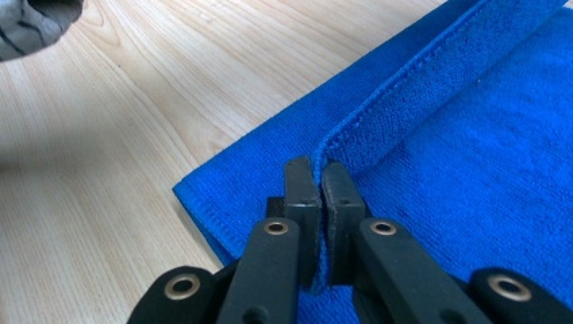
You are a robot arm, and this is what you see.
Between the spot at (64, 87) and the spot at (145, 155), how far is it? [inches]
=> 4.0in
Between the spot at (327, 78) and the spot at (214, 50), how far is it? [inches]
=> 3.6in
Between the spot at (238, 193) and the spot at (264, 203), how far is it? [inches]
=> 0.6in
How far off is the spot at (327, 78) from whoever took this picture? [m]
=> 0.198m
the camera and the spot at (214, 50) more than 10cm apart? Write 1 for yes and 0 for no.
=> 1
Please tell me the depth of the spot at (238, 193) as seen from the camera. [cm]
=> 14.3cm
